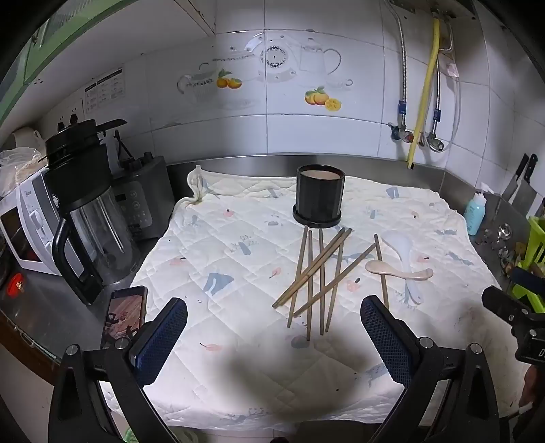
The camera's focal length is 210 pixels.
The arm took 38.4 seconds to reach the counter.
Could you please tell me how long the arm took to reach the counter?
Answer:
38.4 seconds
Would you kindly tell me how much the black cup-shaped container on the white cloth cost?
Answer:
Sorry, the photo can't tell
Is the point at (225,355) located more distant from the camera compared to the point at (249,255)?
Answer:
no
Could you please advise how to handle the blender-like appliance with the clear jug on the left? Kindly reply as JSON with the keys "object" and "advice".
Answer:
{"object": "blender-like appliance with a clear jug", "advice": "Grip it firmly by its black handle, keep it upright and avoid knocking the clear jug."}
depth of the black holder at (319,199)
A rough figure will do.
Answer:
Close to 41 cm.
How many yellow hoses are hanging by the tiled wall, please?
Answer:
One yellow hose
